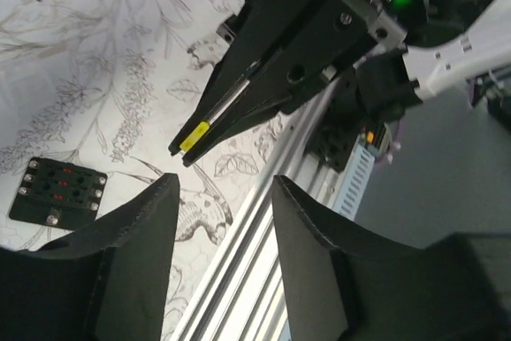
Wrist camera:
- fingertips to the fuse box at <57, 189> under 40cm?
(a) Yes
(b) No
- a
